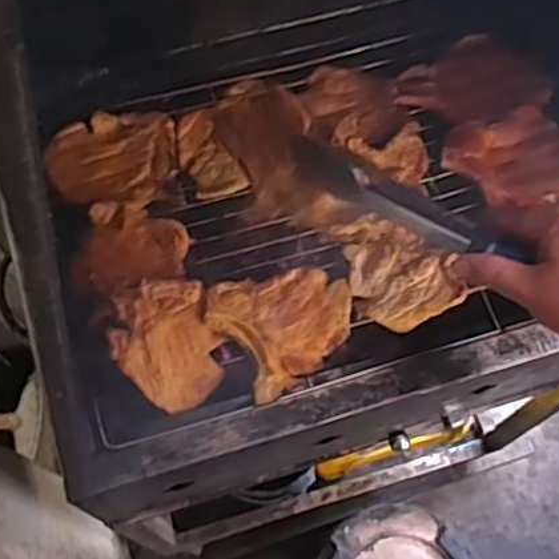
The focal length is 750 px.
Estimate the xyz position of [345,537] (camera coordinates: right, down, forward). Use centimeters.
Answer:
(10.4, 40.6, 115.7)

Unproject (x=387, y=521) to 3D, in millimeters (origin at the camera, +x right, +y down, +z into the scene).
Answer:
(174, 387, 1177)

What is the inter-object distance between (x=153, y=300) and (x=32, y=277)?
0.335 m

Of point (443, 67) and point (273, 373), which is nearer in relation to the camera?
point (273, 373)

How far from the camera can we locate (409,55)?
0.843 m

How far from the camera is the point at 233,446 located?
61.1cm

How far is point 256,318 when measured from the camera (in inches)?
26.20

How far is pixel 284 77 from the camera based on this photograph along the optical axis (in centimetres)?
77.5

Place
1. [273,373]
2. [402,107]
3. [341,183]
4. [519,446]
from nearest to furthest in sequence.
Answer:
[341,183] → [273,373] → [402,107] → [519,446]

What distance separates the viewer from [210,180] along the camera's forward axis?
723 mm

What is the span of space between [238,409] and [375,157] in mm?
277

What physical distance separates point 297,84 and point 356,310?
9.94 inches

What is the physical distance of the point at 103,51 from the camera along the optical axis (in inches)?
29.17

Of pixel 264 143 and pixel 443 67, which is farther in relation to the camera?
pixel 443 67

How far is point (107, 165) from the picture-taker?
719 mm

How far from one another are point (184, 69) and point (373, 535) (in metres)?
0.770

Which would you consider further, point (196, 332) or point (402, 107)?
point (402, 107)

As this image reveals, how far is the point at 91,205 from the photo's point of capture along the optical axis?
0.677 m

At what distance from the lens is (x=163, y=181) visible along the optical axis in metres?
0.716

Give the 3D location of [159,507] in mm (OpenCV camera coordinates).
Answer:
(-124, 236, 760)

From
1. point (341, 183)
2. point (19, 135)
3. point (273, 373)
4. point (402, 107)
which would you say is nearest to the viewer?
point (19, 135)

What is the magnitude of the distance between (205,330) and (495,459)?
3.149ft

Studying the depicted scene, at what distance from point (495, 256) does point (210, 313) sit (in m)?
0.256
